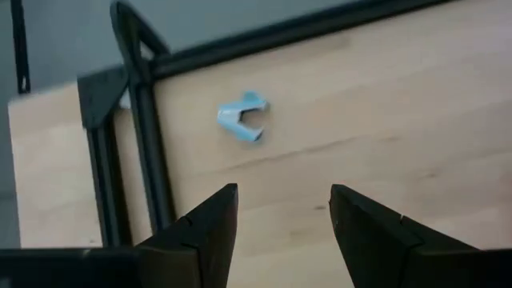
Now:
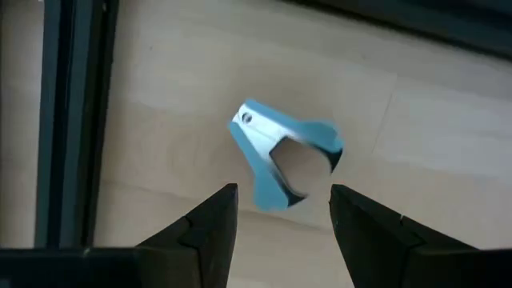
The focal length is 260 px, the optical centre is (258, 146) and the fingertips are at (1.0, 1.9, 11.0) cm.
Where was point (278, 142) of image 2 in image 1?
[240, 116]
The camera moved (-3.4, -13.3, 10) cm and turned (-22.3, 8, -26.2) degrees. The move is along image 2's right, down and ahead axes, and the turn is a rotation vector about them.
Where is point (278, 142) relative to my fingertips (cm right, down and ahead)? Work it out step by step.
In image 1: (240, 116)
Lens distortion: small
With the camera's turn undone = (240, 116) rotated by (22.3, -8, 26.2) degrees = (242, -10)
Parallax in y = -10 - 142 = -152 px
Pixels from centre = -10 - 146 = -156 px
Depth = (focal length × move down - pixels from centre × move ahead) / parallax = (260 × (-13.3) - (-156) × 10) / (-152) = (-3458 - (-1560)) / (-152) = -1898 / (-152) = 12.5 cm
Right of the camera = (x - centre x) × depth / focal length = (278 - 258) × 12.5 / 260 = 1.0 cm
Down from the camera = (y - centre y) × depth / focal length = (142 - 146) × 12.5 / 260 = -0.2 cm
From the fingertips = (right, down, depth) - fingertips = (1.0, -0.2, 12.5) - (1.0, 1.9, 11.0) = (0.0, -2.1, 1.5) cm
Would closing now pinch that exact spot? no
